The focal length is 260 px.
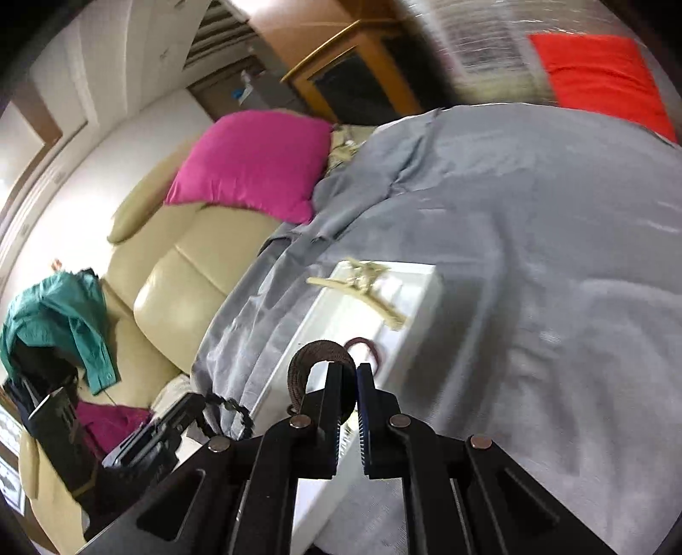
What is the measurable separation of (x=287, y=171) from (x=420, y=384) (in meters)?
0.526

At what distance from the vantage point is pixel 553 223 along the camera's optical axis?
244 millimetres

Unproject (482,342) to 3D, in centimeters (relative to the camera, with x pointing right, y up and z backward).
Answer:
(12.5, -3.8, -21.4)

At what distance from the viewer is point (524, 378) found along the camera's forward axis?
17.4 cm

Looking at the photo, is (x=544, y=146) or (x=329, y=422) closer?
(x=329, y=422)

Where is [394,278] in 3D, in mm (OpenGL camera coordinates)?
(57, 25, -302)

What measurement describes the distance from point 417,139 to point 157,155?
13.648 ft

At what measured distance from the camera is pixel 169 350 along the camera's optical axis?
548 millimetres

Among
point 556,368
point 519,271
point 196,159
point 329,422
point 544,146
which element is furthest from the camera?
point 196,159

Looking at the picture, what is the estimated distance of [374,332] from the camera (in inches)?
11.34

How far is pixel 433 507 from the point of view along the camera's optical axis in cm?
4.4

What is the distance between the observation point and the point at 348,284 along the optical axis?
28.7 centimetres

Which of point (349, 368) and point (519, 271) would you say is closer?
point (349, 368)

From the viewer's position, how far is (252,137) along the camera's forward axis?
20.73 inches

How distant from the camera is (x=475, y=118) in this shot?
41.3 cm

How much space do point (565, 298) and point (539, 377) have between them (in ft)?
0.297

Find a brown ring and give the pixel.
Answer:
(320,354)

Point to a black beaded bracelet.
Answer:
[225, 412]

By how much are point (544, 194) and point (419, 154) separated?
291 millimetres
